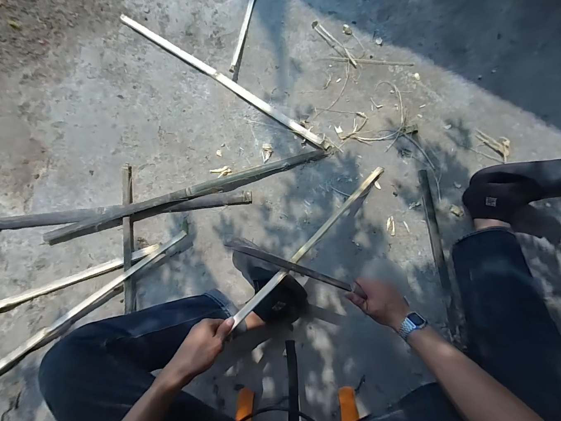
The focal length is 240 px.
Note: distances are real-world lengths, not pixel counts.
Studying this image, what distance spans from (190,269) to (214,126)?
0.495 m

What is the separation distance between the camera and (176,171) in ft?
2.730

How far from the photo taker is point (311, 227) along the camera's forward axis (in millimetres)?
784

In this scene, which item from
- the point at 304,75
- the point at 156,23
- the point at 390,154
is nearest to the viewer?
the point at 390,154

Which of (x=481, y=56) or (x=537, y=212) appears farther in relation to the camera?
(x=481, y=56)

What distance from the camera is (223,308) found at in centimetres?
61.9

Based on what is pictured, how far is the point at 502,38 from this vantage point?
3.048 feet

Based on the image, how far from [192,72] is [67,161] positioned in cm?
54.4

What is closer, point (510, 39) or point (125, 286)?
point (125, 286)

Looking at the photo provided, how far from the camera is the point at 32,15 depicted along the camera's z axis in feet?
3.302

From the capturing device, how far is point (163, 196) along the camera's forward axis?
0.788m

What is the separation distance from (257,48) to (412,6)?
64.2 cm

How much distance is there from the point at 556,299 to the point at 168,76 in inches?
57.02

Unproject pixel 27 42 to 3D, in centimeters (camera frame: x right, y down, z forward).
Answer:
(-101.2, -67.2, 97.5)

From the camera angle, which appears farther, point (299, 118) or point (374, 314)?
point (299, 118)

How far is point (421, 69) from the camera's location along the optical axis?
0.876 meters

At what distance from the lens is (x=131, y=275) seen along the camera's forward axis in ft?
2.460

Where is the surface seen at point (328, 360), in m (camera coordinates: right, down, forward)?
(0.134, 0.424, 0.688)

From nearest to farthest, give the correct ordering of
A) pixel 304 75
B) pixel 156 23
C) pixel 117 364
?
pixel 117 364 → pixel 304 75 → pixel 156 23

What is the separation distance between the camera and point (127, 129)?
0.865 metres

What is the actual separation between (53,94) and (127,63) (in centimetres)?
29.6

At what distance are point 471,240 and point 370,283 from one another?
316 millimetres

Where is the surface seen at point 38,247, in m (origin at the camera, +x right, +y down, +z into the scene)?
(-0.774, 0.118, 0.778)
